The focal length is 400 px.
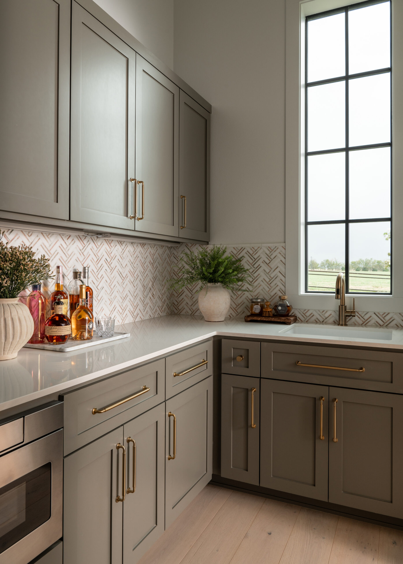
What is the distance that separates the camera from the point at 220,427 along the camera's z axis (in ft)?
6.95

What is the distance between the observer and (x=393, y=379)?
68.7 inches

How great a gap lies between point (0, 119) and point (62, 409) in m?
0.94

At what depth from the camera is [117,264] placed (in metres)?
2.33

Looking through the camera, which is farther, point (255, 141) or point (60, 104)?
point (255, 141)

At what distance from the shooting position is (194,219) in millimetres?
2555

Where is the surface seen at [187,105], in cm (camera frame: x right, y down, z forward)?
(-8, -110, 247)

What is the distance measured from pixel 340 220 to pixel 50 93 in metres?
1.85

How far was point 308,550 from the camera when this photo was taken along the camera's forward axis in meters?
1.69

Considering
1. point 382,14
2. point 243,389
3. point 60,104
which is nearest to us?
point 60,104

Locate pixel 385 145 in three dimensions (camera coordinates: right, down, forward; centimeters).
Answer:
(112, -83, 242)

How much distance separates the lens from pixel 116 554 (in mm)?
1358

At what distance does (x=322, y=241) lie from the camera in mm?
2619

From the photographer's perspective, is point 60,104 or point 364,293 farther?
point 364,293

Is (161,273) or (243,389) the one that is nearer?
(243,389)

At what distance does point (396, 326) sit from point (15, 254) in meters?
2.03

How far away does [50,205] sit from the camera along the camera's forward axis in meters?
1.47

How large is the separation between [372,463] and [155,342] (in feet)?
3.71

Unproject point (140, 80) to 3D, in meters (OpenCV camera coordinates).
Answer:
(-0.30, -1.01, 1.98)

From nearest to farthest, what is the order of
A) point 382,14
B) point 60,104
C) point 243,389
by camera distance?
point 60,104
point 243,389
point 382,14

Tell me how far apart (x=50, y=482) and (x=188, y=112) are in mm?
2162

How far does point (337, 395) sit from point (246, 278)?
1.04m

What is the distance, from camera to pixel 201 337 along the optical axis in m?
1.91
